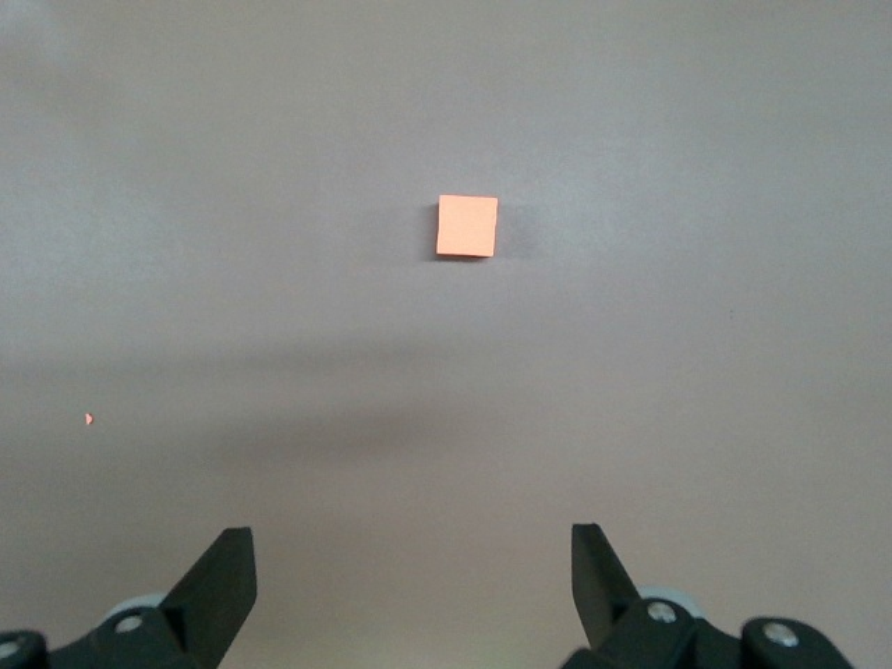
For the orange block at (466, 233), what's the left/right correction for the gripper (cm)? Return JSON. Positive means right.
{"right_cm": 3.2}
